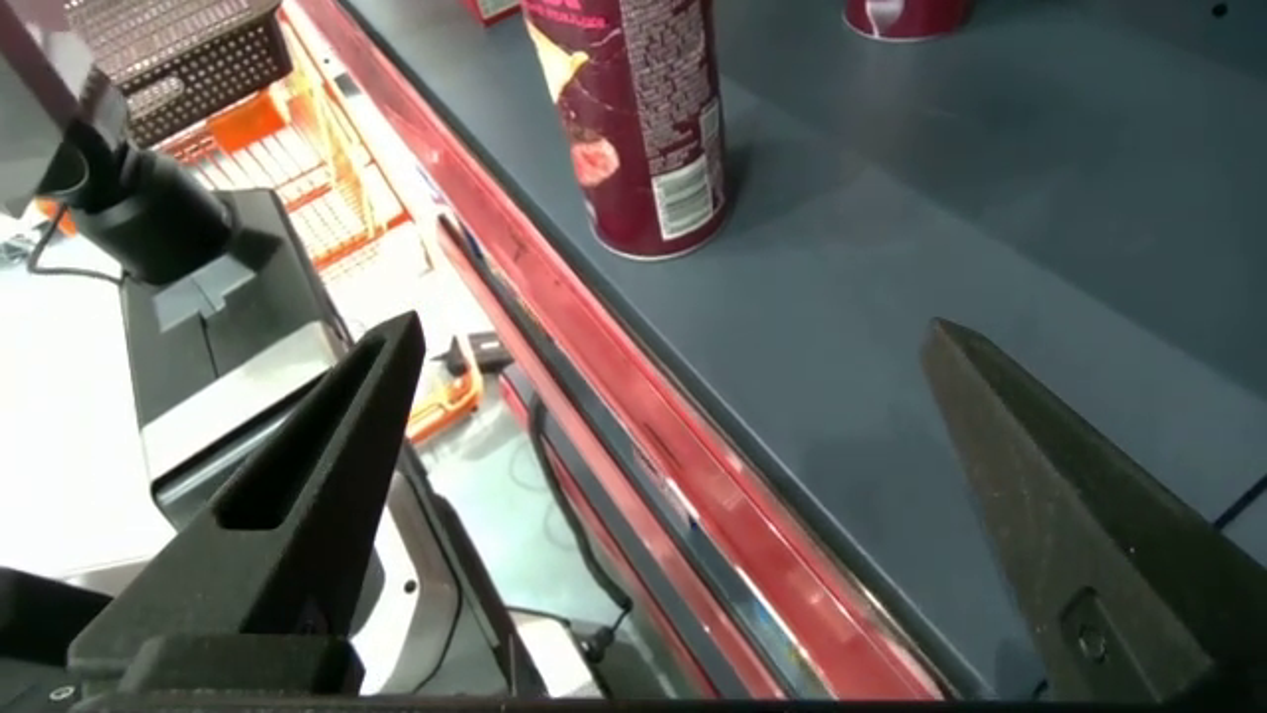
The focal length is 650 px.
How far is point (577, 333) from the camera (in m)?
0.317
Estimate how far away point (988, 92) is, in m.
0.309
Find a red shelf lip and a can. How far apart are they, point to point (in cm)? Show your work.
Red shelf lip: pixel (868, 670), depth ≈ 20.2 cm
Can: pixel (626, 56), depth ≈ 22.4 cm
Gap in the image plane ≈ 21.5 cm
Depth gap = 22.4 - 20.2 = 2.2 cm
Total distance = sqrt(gap in the image plane^2 + depth gap^2) = sqrt(21.5^2 + 2.2^2) = 21.6 cm
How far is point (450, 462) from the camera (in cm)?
131.2
